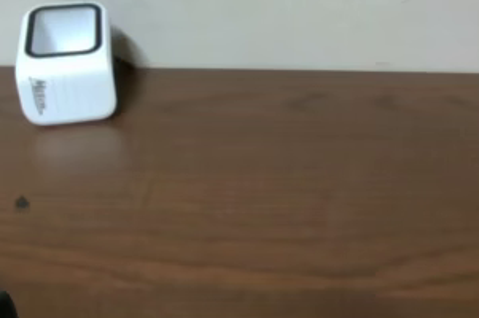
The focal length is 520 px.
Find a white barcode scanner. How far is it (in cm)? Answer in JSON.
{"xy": [62, 59], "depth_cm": 47.1}
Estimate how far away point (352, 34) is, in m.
0.57
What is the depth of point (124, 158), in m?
0.45
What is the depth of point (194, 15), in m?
0.57
